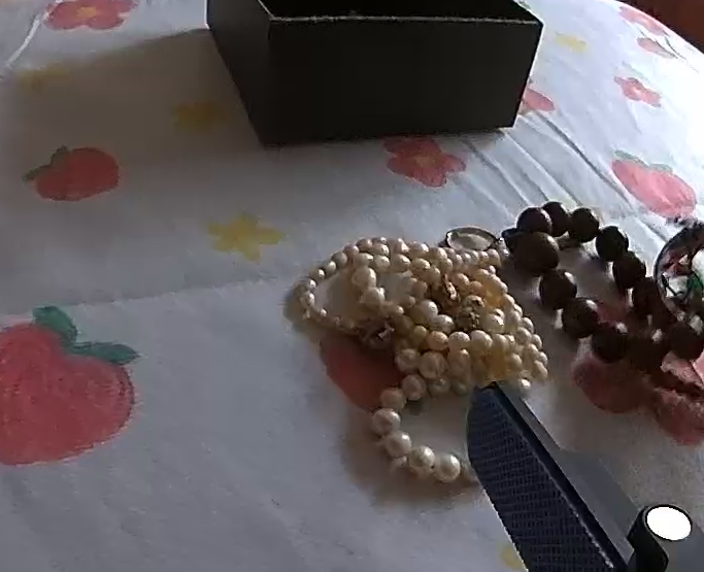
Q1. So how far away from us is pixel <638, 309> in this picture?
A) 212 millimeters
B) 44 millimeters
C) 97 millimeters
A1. A

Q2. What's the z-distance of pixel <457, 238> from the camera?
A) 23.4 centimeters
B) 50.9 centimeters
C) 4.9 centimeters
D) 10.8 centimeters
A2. A

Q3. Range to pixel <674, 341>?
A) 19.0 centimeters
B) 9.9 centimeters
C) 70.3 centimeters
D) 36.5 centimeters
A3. A

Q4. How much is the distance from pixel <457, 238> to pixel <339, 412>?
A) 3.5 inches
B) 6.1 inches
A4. A

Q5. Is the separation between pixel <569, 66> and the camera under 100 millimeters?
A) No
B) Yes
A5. A

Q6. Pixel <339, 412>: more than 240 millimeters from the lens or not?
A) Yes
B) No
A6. B

